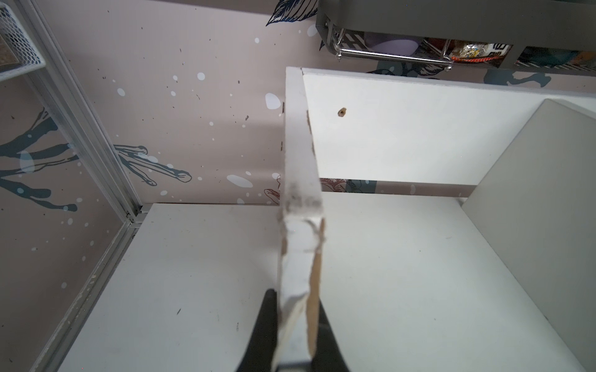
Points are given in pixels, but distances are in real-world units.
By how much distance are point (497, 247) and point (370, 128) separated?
146 millimetres

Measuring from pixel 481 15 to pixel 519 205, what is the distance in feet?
0.55

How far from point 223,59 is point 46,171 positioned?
33.9cm

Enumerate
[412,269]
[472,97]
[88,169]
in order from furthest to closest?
[88,169]
[412,269]
[472,97]

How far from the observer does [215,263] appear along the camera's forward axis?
414 mm

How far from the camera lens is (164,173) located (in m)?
0.49

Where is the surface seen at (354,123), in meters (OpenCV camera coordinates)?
(0.043, -0.039, 0.151)

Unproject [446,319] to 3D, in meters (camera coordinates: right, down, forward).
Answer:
(0.102, 0.086, 0.140)

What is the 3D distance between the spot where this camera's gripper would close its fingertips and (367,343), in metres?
0.07

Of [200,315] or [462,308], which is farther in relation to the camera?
[200,315]

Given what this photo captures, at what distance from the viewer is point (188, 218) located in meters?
0.48

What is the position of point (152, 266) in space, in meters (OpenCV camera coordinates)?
(-0.271, 0.152, 0.399)

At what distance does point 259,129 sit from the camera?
0.45m

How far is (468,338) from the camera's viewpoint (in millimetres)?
133

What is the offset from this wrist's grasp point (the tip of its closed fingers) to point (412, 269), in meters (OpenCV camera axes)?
(0.092, 0.014, 0.068)

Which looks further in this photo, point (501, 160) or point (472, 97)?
point (501, 160)

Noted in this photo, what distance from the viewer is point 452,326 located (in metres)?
0.14

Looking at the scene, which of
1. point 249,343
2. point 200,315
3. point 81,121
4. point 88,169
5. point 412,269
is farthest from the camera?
point 88,169

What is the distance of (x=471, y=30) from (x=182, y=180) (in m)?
0.55

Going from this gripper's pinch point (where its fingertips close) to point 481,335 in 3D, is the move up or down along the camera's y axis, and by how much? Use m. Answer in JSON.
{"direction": "down", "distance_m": 0.042}

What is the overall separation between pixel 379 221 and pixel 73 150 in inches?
20.85

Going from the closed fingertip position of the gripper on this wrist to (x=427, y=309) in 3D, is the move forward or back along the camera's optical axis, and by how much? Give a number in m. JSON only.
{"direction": "forward", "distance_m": 0.048}

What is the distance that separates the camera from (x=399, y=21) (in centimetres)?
19.6

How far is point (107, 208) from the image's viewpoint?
0.46 meters

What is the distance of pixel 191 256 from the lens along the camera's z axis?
1.376 feet

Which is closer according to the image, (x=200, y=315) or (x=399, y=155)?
(x=399, y=155)

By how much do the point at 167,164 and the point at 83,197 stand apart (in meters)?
0.15
